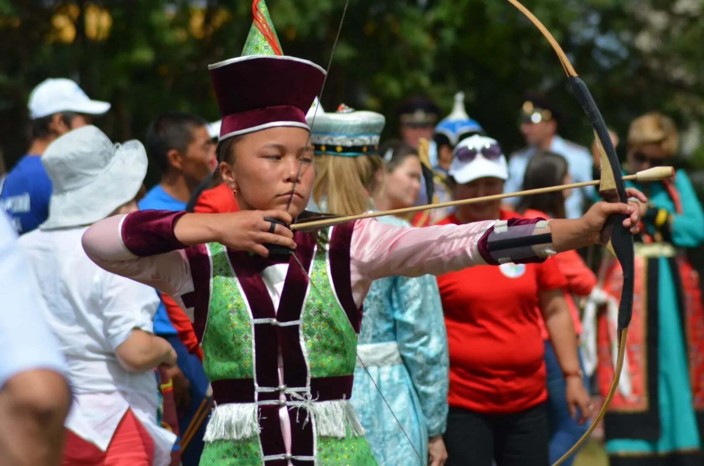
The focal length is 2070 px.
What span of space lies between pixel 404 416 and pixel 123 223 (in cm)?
239

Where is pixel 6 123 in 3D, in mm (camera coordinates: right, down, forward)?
(-3458, -1095, 20672)

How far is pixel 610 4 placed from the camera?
2214 centimetres

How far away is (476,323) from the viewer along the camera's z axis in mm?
8703

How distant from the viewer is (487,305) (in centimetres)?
862

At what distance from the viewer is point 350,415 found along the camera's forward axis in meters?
5.67

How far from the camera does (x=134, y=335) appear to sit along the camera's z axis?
7020 millimetres

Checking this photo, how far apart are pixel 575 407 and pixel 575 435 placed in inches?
24.7

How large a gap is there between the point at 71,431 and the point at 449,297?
2.28 metres

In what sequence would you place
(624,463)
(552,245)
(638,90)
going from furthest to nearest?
1. (638,90)
2. (624,463)
3. (552,245)

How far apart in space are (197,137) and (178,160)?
168mm

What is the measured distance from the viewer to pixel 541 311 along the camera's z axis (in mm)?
9602

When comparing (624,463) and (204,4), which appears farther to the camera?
(204,4)

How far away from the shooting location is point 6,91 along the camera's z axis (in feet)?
62.6

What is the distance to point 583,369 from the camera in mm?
11930

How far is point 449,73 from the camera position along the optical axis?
21.9 meters

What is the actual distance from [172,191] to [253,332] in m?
5.21

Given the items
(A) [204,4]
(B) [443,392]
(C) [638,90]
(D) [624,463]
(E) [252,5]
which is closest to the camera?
(E) [252,5]

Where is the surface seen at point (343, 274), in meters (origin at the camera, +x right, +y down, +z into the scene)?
(-0.02, 0.11, 5.58)

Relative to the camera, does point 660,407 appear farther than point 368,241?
Yes

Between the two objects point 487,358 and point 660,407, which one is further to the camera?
point 660,407

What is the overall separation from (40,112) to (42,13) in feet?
24.7

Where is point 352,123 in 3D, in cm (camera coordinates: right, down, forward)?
(0, -42, 793)
